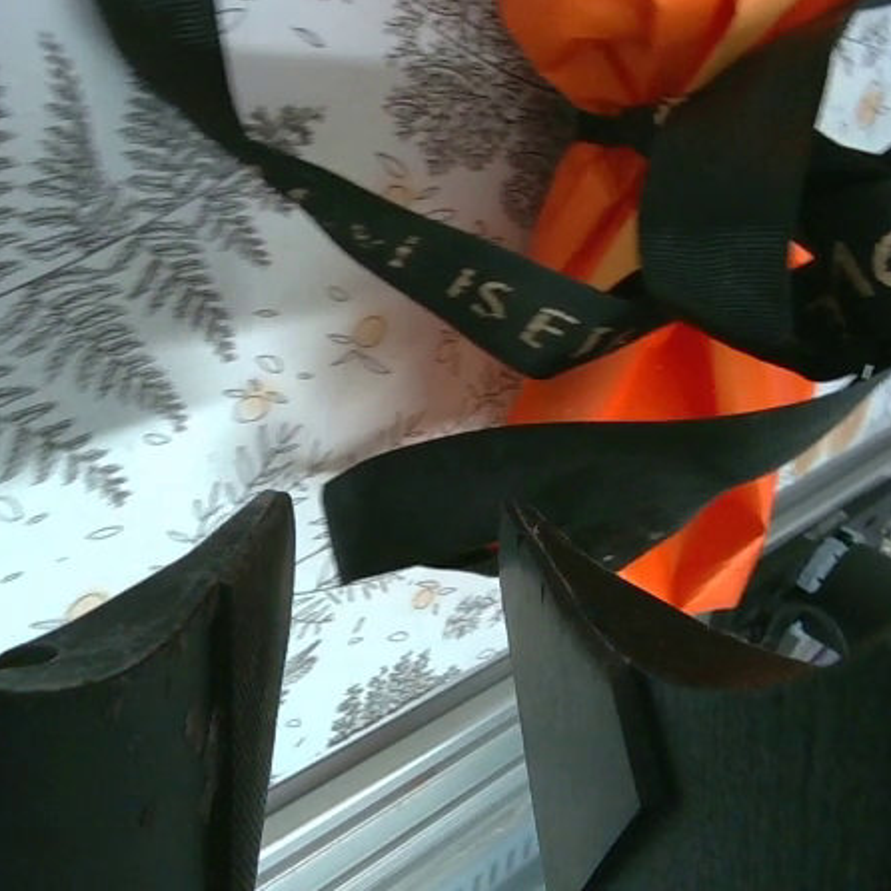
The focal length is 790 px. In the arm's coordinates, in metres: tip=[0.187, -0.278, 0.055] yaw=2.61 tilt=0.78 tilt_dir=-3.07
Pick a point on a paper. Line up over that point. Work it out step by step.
Paper: pixel (656, 10)
Going straight down, the gripper lands at: (272, 427)
Error right in the picture ≈ 0.054 m
Error up in the picture ≈ 0.086 m
Picture right, in the arm's axes = (cos(yaw), sin(yaw)) = (cos(2.61), sin(2.61)) = (-0.862, 0.507)
Picture up, in the arm's axes = (-sin(yaw), cos(yaw)) = (-0.507, -0.862)
Move = error right * picture right + error up * picture up = 0.054 * (-0.862, 0.507) + 0.086 * (-0.507, -0.862) = (-0.090, -0.047) m
Goal = tip + move = (0.187, -0.278) + (-0.090, -0.047) = (0.097, -0.325) m
Distance to move = sqrt((-0.090)^2 + (-0.047)^2) = 0.102 m
Lined up already (within 0.02 m)? 0.102 >= 0.02, so no
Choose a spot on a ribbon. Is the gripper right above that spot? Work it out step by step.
Ribbon: pixel (502, 324)
Going straight down, the gripper lands at: (272, 427)
Error right in the picture ≈ 0.025 m
Error up in the picture ≈ 0.033 m
Picture right, in the arm's axes = (cos(yaw), sin(yaw)) = (cos(2.61), sin(2.61)) = (-0.862, 0.507)
Picture up, in the arm's axes = (-sin(yaw), cos(yaw)) = (-0.507, -0.862)
Move = error right * picture right + error up * picture up = 0.025 * (-0.862, 0.507) + 0.033 * (-0.507, -0.862) = (-0.038, -0.016) m
Goal = tip + move = (0.187, -0.278) + (-0.038, -0.016) = (0.149, -0.294) m
Distance to move = sqrt((-0.038)^2 + (-0.016)^2) = 0.041 m
Lined up (within 0.02 m)? 0.041 >= 0.02, so no
